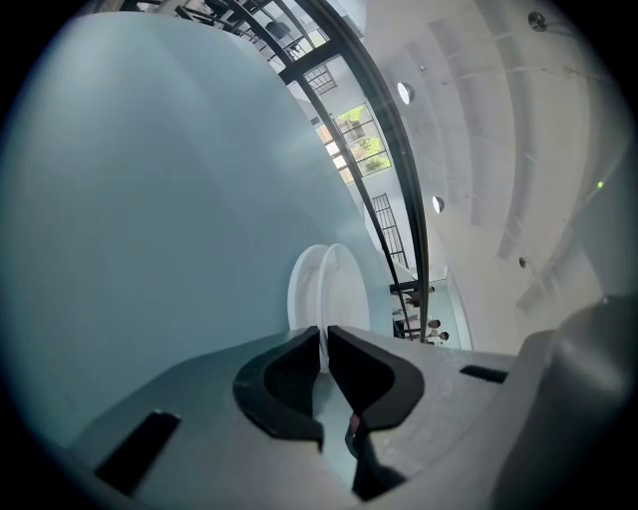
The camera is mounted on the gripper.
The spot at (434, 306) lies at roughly 4.82 m from the camera.
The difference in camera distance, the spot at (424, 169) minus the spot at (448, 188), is 0.95 m.
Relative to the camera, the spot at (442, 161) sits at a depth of 4.00 m.
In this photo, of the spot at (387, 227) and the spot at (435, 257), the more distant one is the spot at (387, 227).
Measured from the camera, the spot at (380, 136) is 5.60 m away.
